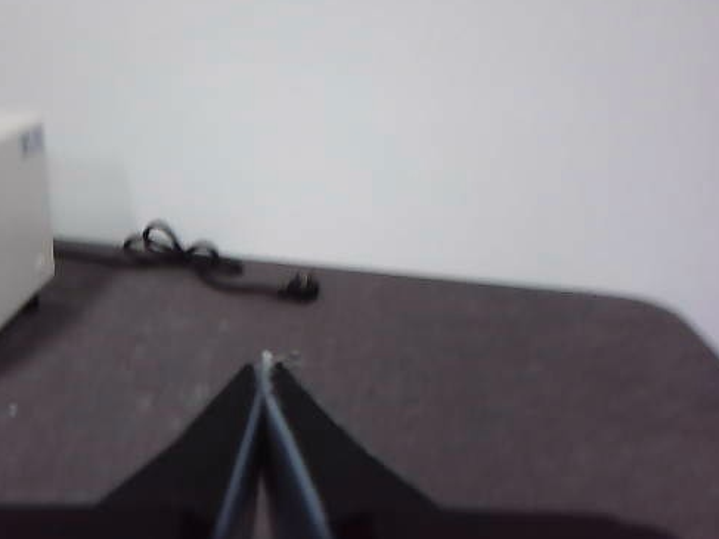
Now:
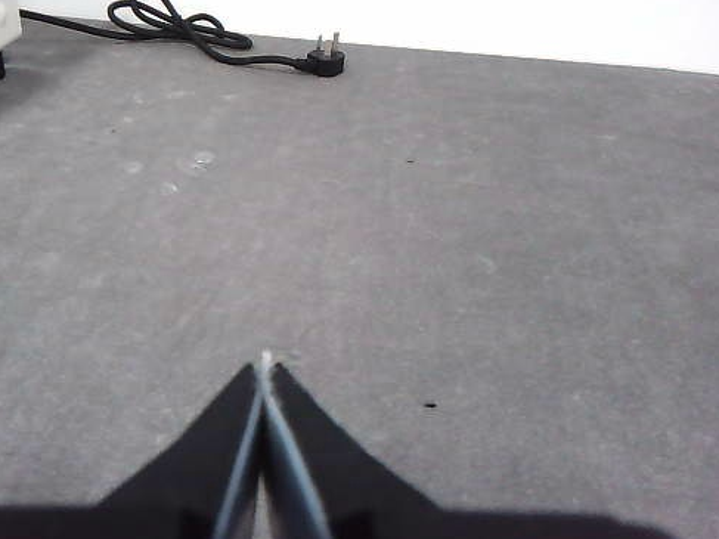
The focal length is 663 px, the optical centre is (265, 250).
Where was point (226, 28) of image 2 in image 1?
[220, 255]
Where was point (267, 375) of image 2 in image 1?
on the gripper
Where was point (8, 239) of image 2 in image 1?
[45, 478]
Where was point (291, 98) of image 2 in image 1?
[273, 325]
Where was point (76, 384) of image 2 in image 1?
out of view
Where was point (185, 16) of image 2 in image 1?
[186, 249]
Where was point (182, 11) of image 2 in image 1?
[184, 244]
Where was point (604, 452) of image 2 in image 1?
out of view
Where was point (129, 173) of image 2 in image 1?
[140, 409]
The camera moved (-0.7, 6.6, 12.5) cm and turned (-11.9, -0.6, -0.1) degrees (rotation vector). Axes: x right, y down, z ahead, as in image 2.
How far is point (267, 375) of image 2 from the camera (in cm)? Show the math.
Match in image 1: it moves with the camera, so can't triangulate
Depth by eye ≈ 12.3 cm
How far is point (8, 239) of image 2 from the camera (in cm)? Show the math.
Match in image 1: (45, 478)
Lens distortion: small
Corrected for the turn = (45, 478) rotated by (11.9, 0.6, 0.1) degrees = (63, 331)
Parallax in y = 331 − 239 = 92 px
Pixels from centre = 331 − 250 = 81 px
Depth = (focal length × move down − pixels from centre × move ahead) ÷ parallax = (663 × 6.6 − 81 × 12.5) ÷ 92 = (4375.8 − 1012.5) ÷ 92 = 3363.3 ÷ 92 = 36.6 cm
